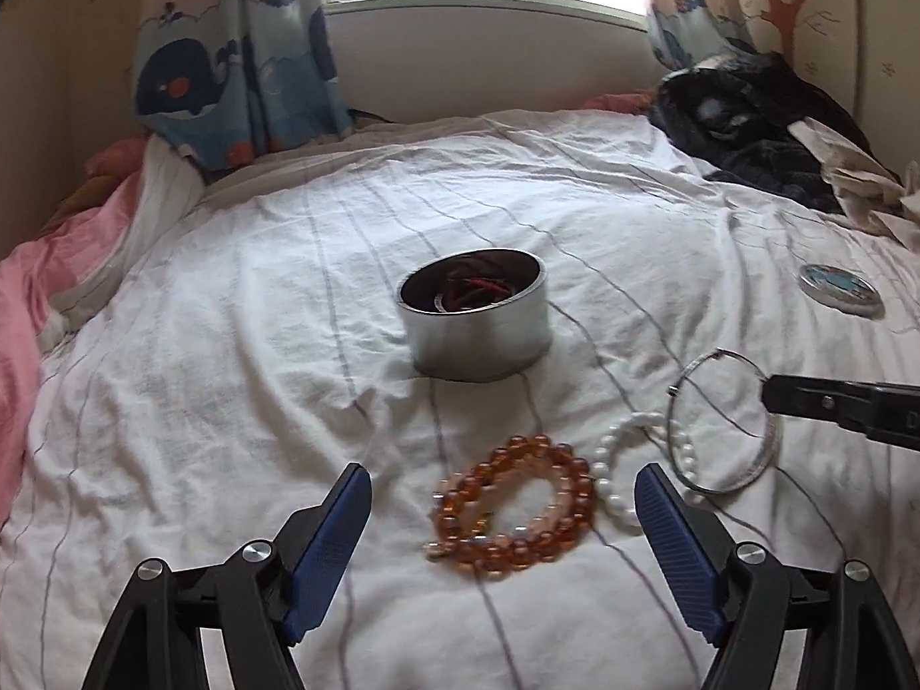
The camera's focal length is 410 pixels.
* **the tin at pixel (x=475, y=322)_width (centimetres):** 8.9
* **the bed at pixel (x=237, y=361) distance to camera (centimetres):** 23.5
